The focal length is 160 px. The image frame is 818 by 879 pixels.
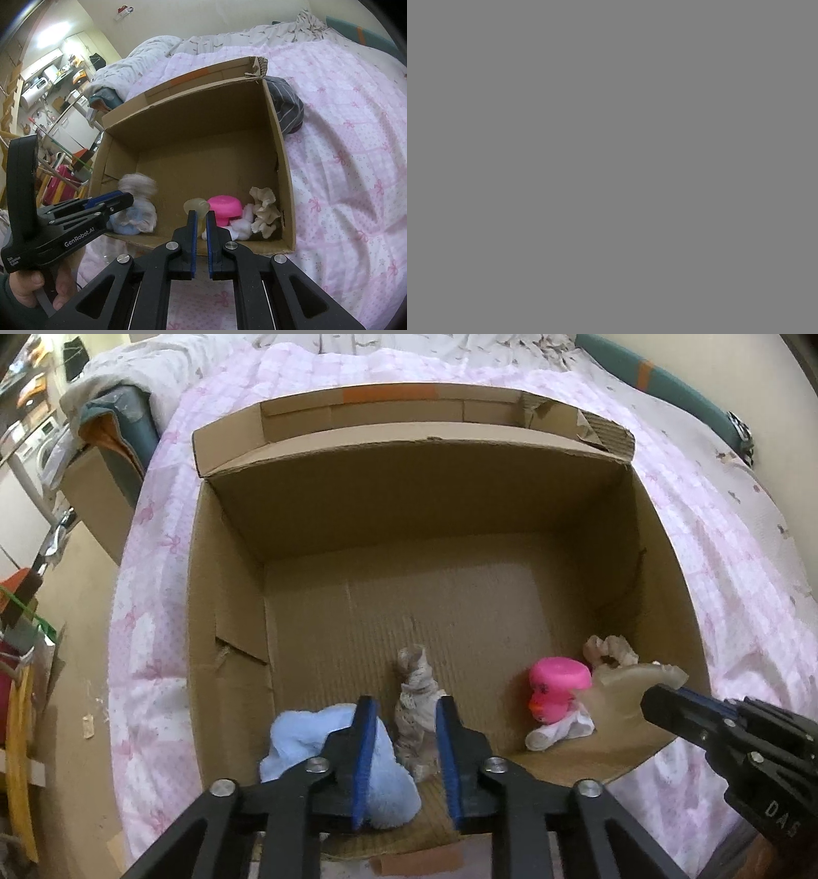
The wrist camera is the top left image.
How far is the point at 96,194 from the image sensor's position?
22.4 centimetres

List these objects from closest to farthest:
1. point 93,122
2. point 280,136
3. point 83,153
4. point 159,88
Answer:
1. point 280,136
2. point 159,88
3. point 93,122
4. point 83,153

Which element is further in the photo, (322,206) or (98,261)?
(98,261)

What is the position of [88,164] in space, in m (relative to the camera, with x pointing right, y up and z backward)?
(-1.309, 0.134, -1.453)

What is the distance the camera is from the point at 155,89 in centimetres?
35.1

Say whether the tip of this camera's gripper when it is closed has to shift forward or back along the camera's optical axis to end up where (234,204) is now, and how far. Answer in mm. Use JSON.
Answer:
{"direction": "forward", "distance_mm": 58}

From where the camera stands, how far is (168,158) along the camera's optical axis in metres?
0.294

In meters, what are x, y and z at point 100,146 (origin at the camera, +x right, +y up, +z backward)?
(-0.184, 0.053, -0.237)

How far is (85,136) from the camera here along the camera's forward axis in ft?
6.709

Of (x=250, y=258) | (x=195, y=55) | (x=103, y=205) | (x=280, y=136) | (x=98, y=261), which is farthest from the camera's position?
(x=195, y=55)

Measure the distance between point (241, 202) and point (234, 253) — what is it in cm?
14.7

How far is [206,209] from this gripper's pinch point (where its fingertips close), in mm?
10

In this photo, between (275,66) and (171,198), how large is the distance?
51.2 centimetres

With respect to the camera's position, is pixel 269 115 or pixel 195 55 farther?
pixel 195 55

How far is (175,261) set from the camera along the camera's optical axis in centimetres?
7.1

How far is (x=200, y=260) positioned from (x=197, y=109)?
0.681ft

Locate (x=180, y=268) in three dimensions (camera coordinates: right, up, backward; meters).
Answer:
(-0.010, -0.045, -0.065)

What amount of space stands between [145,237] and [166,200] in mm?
86

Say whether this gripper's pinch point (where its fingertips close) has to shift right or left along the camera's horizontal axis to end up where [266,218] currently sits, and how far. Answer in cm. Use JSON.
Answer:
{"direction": "right", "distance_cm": 7.2}

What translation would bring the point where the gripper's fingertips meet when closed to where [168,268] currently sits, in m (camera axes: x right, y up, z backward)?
(-0.017, -0.008, 0.064)

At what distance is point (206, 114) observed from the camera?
0.217 meters

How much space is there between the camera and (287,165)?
11.3 cm

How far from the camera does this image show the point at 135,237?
0.181m

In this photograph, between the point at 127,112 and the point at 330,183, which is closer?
the point at 330,183

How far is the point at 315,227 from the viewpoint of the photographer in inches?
6.19

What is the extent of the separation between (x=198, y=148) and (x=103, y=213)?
0.625 feet

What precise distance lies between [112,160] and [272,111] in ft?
0.901
